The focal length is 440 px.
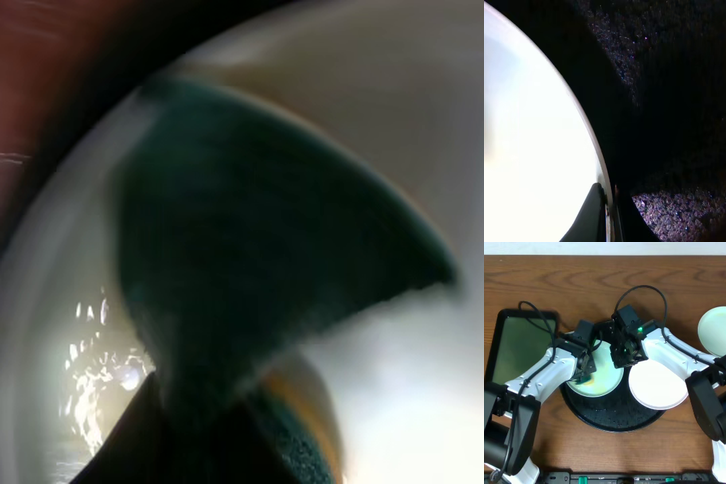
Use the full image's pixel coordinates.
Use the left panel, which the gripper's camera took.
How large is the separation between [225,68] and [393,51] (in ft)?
0.119

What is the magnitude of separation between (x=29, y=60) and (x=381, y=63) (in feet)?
0.251

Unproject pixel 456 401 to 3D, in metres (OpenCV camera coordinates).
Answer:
(0.052, 0.039, 0.114)

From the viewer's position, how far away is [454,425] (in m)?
0.115

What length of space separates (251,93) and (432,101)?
0.132ft

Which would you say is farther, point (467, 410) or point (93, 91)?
point (467, 410)

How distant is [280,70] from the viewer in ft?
0.316

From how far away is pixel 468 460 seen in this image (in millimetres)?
117

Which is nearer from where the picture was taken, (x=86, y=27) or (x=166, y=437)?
(x=166, y=437)

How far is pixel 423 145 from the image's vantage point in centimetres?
10.4

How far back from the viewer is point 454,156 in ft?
0.342

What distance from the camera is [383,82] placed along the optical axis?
10.0 centimetres

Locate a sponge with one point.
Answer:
(266, 242)

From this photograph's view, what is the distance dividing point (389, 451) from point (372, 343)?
2.9cm

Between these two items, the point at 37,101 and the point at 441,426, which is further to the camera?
the point at 441,426

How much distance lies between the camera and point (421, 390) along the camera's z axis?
0.113m

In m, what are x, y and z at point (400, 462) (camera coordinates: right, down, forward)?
(0.039, 0.056, 0.115)

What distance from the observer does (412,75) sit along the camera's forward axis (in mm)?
100
